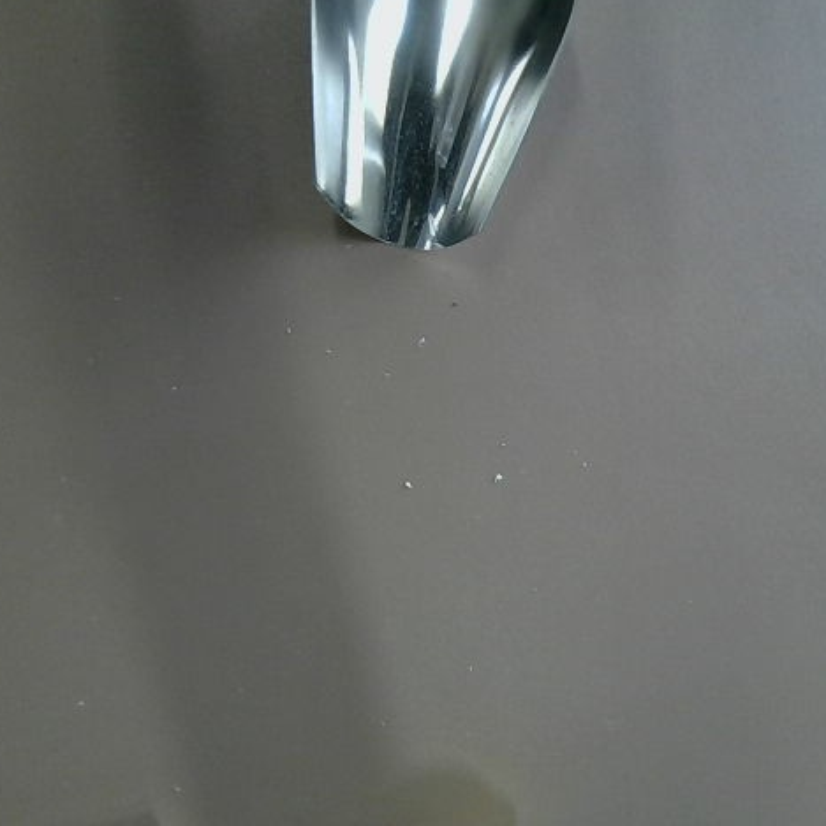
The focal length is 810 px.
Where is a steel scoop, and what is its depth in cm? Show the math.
Pixel: (428, 67)
Endpoints: (314, 115), (531, 115)
Apparent size = 531 − 314 = 217 px
Physical size ≈ 8.3 cm
Depth = focal length × physical size / apparent size = 810 × 8.3 / 217 = 31.0 cm
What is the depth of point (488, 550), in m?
0.358
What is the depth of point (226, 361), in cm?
34.4
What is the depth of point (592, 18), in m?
0.338
